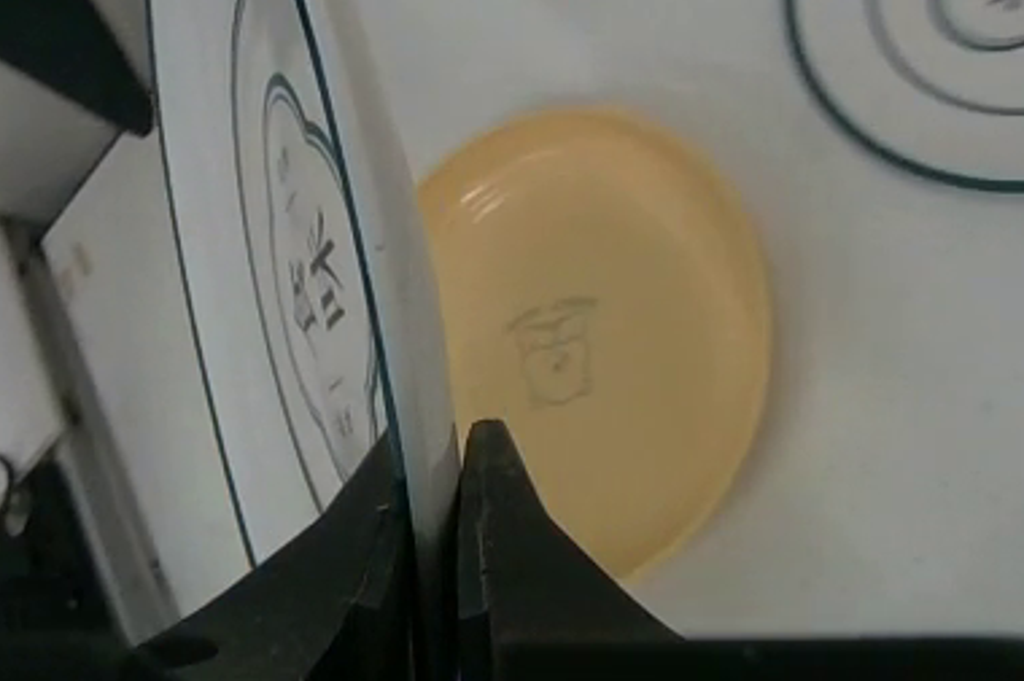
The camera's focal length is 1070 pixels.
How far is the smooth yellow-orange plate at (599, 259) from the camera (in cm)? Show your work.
Real size ≈ 18.4 cm
Edges: (570, 109), (649, 563)
Size in pixels = √((649 − 570)² + (563 − 109)²) = 461 px
Depth = focal length × real size ÷ size in pixels = 1070 × 18.4 ÷ 461 = 42.7 cm
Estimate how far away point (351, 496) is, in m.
0.112
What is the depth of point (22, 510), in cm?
63.8
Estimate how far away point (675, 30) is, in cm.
43.8
